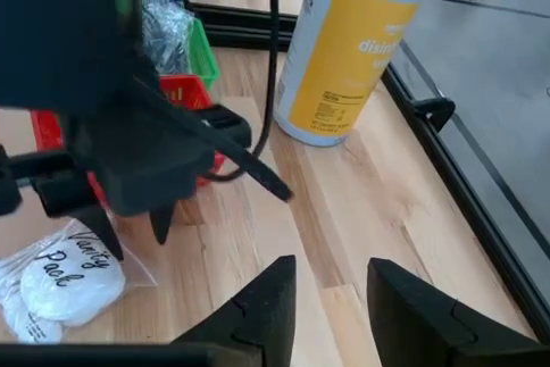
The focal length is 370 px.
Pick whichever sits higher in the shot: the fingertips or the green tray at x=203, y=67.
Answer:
The green tray at x=203, y=67 is higher in the shot.
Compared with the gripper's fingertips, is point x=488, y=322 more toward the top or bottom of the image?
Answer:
Point x=488, y=322 is closer to the bottom edge than the gripper's fingertips.
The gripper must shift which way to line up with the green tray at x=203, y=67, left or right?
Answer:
Hmm, left.
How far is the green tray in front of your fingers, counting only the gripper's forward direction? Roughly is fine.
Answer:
34 cm more.
